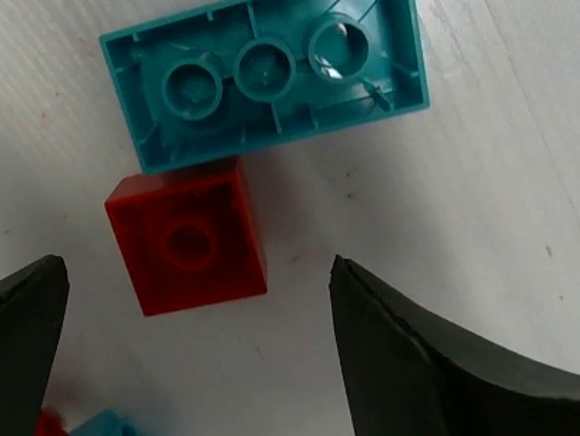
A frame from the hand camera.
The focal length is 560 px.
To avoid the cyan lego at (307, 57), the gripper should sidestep left.
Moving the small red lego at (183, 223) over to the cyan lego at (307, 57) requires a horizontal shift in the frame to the right.
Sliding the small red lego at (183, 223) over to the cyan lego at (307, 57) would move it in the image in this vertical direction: up.
